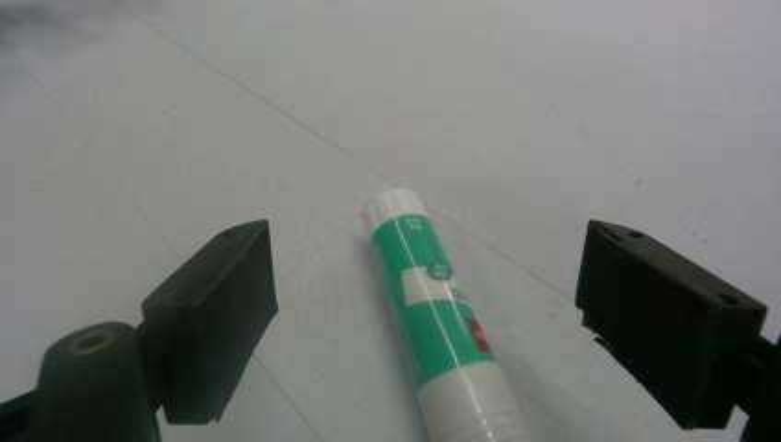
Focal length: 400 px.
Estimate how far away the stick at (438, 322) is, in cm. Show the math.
Actual size ≈ 2.4 cm
Endpoints: (400, 336), (473, 310)
Size in pixels = √((473 - 400)² + (336 - 310)²) = 77 px
Distance from the camera = focal length · actual size / size in pixels = 400 · 2.4 / 77 = 12.5 cm
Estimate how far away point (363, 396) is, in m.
0.13
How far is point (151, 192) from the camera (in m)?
0.20
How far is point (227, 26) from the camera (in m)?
0.31
